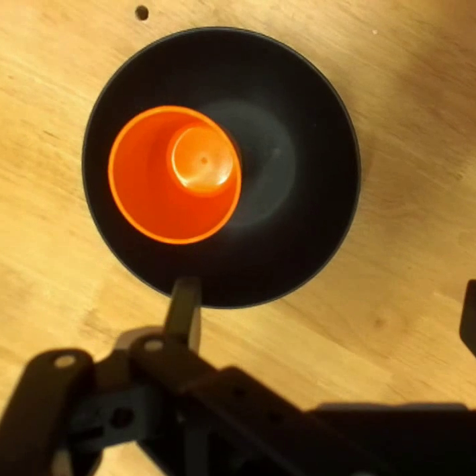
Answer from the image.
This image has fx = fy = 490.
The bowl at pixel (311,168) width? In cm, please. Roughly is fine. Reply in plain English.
The width across the bowl at pixel (311,168) works out to 17 cm.
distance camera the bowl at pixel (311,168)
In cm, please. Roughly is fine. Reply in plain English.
Relative to the camera, the bowl at pixel (311,168) sits at a depth of 34 cm.
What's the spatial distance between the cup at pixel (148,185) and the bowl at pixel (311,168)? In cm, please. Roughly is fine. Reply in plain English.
The distance separating the cup at pixel (148,185) and the bowl at pixel (311,168) is roughly 11 cm.
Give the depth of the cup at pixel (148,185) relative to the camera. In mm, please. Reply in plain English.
The z-distance from the camera to the cup at pixel (148,185) is 331 mm.
